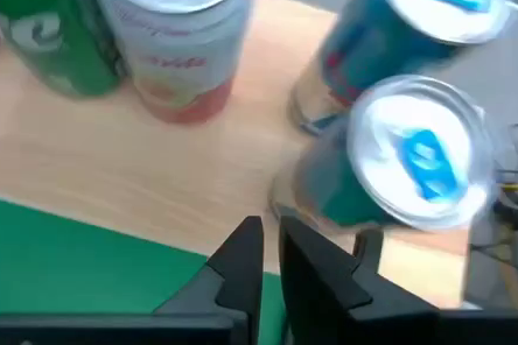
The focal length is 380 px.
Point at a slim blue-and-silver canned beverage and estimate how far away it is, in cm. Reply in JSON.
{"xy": [396, 168], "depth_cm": 12.8}
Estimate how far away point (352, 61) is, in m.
0.17
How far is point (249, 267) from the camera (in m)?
0.07
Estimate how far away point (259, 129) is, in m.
0.26
